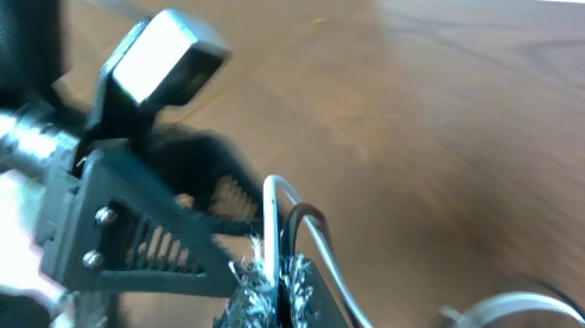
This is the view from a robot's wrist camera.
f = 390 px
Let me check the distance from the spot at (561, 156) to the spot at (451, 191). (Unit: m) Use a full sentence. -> Going straight from the spot at (561, 156) to the spot at (451, 191) covers 0.099 m.
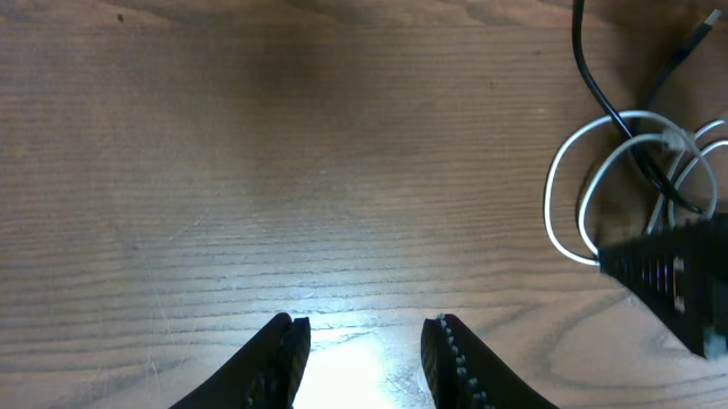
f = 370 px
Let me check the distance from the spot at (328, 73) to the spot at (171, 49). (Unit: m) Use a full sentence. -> Going straight from the spot at (328, 73) to the spot at (171, 49) covers 0.082 m.
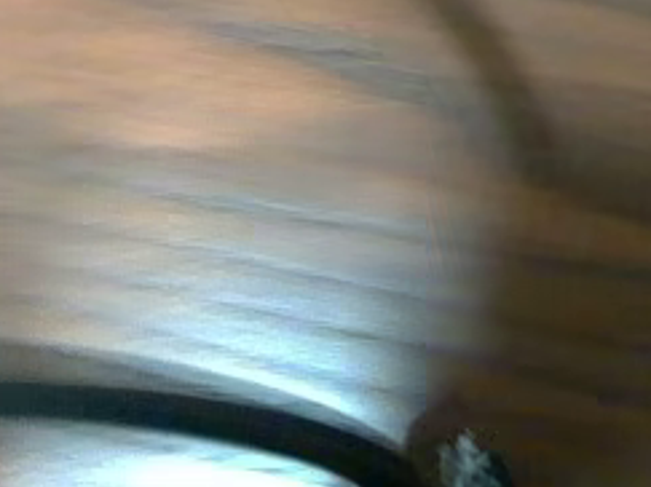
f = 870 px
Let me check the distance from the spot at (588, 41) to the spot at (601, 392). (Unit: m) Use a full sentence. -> Going straight from the spot at (588, 41) to the spot at (601, 392) covers 0.039 m.
